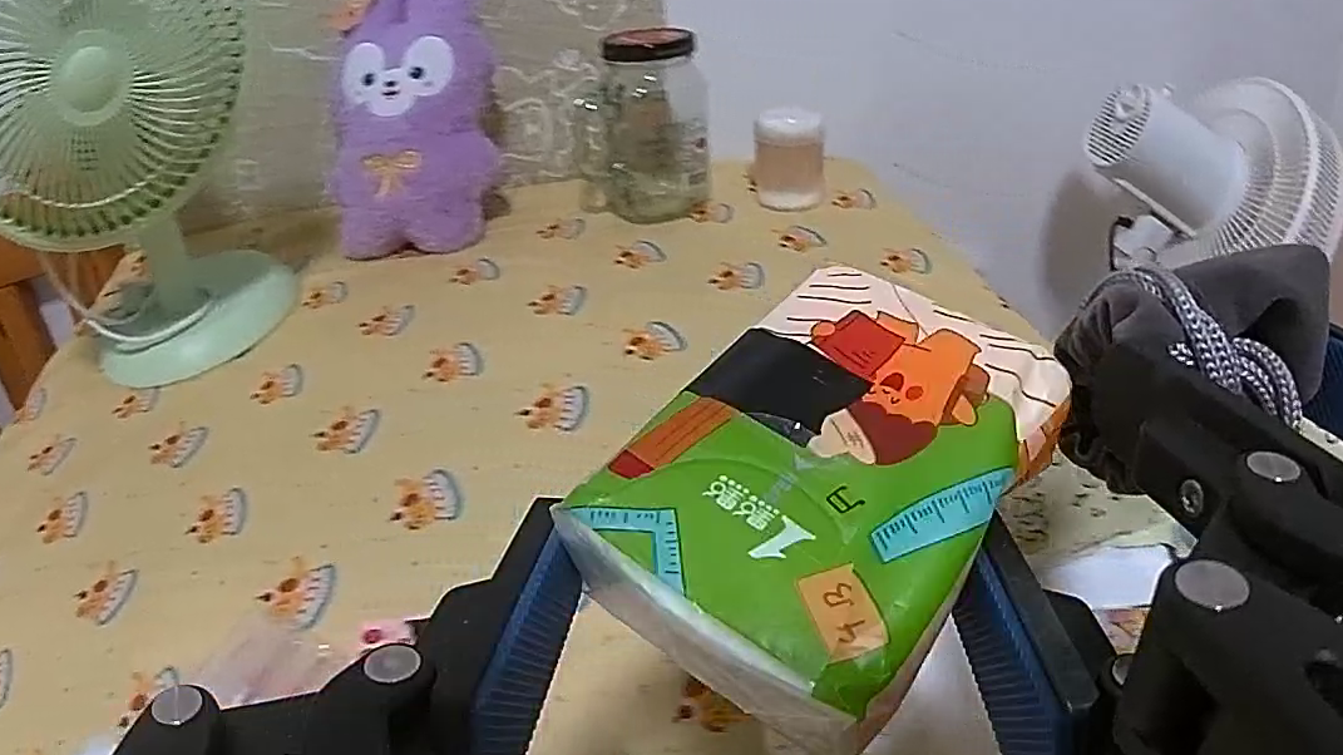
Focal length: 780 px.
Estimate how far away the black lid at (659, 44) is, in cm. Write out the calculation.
Physical span ≈ 7.0 cm
Opposite edges: (600, 49), (695, 41)
Apparent span = √((695 - 600)² + (49 - 41)²) = 95 px
Depth = focal length × physical span / apparent span = 780 × 7.0 / 95 = 57.5 cm
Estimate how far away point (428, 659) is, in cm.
7.5
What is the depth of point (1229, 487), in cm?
7.8
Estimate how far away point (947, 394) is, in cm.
11.8
